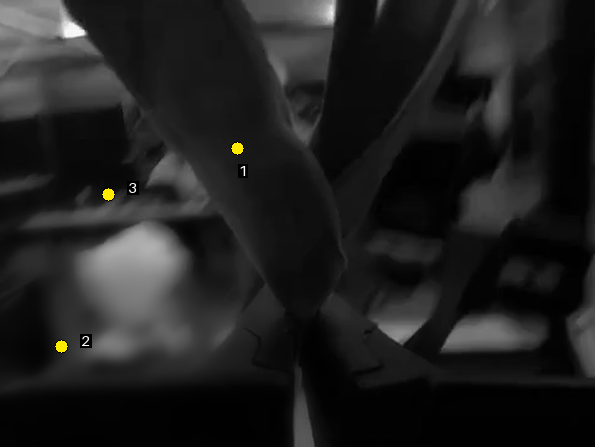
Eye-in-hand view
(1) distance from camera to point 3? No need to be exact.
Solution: The depth is 3.1 metres.
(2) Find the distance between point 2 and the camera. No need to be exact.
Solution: About 2.3 metres.
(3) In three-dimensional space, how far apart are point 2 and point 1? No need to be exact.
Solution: Looks like 2.7 metres.
